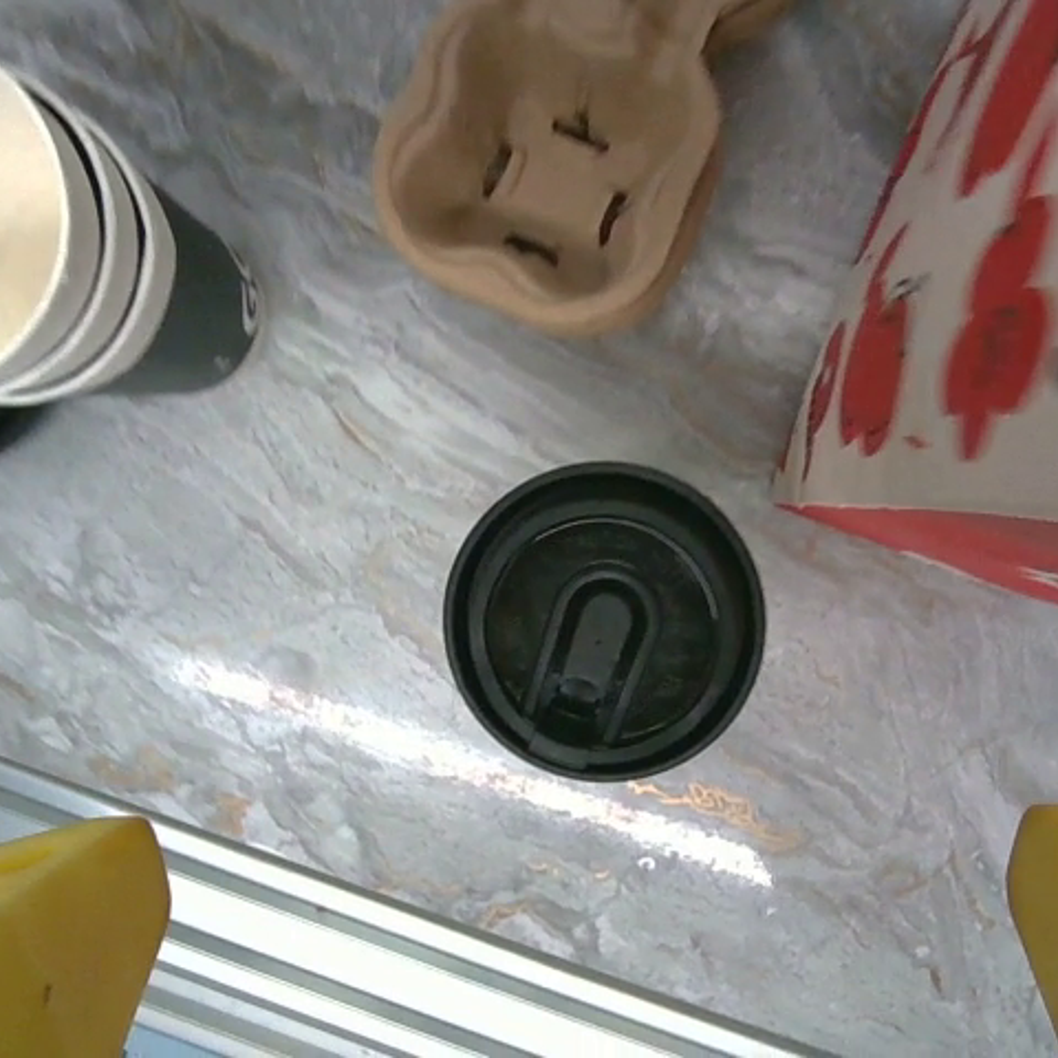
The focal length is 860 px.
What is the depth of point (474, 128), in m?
0.299
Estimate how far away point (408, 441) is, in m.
0.349
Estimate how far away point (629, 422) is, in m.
0.343
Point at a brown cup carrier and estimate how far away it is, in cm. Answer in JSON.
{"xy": [545, 177], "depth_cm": 32.0}
